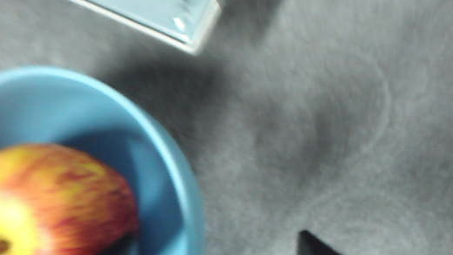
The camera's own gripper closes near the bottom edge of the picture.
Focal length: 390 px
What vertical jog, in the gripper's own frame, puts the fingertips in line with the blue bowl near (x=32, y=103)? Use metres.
Up by 0.031 metres
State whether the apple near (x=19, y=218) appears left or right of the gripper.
Left
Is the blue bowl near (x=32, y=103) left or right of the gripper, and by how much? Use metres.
Left by 0.076 metres
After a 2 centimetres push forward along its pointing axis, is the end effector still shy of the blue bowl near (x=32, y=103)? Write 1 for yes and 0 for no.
1
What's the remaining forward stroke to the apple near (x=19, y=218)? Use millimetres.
8 millimetres
